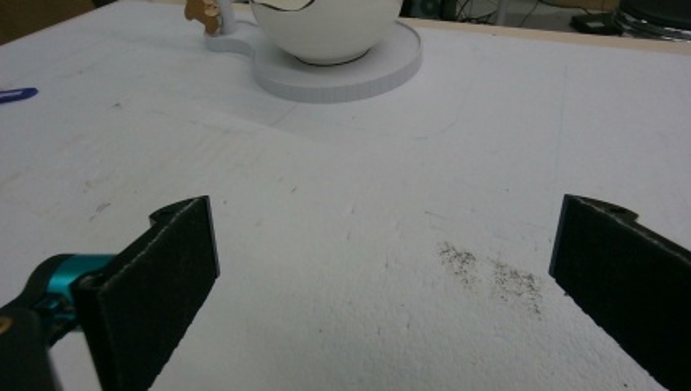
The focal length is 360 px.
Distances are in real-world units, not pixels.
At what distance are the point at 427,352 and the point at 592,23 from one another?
2.26 meters

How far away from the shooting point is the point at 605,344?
0.485 ft

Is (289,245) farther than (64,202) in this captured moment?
No

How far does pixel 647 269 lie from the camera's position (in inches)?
2.67

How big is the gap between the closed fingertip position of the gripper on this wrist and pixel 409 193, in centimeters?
11.1

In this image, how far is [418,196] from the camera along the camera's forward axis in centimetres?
21.6

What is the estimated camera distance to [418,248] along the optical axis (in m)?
0.19

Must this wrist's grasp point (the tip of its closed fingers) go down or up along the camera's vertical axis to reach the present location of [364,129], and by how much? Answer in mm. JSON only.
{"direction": "up", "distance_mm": 56}

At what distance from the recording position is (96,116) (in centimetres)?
31.7

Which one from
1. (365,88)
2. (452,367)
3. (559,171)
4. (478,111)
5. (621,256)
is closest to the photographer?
(621,256)

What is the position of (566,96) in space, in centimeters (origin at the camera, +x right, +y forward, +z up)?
(17.5, 27.8, 7.8)

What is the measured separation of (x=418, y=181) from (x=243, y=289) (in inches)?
4.78

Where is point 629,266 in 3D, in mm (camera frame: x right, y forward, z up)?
(58, 71, -15)

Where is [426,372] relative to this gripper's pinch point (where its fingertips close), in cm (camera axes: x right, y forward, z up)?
(2.5, 3.4, -6.7)

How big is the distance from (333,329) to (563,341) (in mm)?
99

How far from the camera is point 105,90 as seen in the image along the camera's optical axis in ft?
1.16

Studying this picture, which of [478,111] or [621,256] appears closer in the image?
[621,256]

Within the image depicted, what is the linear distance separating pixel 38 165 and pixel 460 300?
31.8 centimetres

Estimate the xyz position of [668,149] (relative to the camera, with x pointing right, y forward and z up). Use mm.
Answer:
(209, 228, 30)

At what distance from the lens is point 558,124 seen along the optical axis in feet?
0.84

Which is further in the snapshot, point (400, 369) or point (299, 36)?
point (299, 36)

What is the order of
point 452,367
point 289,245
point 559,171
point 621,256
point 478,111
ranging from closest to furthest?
1. point 621,256
2. point 452,367
3. point 289,245
4. point 559,171
5. point 478,111

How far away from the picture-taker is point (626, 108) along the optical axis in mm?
262

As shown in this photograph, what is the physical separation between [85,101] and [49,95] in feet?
0.18

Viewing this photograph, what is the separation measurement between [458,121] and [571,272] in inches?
7.75

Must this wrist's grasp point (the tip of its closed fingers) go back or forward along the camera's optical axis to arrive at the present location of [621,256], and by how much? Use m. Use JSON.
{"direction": "back", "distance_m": 0.039}

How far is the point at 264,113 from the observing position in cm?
29.7
